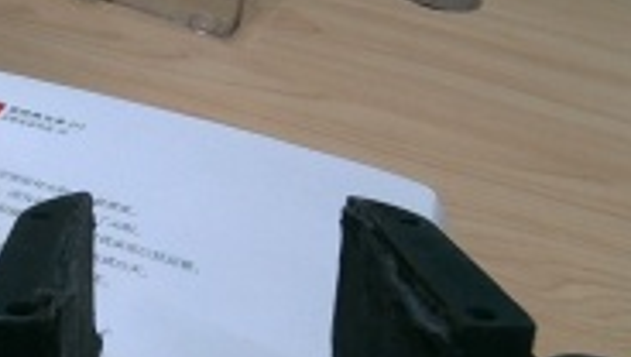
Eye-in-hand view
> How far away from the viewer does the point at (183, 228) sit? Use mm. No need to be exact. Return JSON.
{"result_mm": 183}
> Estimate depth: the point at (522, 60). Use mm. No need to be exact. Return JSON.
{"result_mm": 398}
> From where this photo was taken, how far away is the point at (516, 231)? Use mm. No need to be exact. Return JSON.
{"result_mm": 279}
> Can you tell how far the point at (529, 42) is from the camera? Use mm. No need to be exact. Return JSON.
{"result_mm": 418}
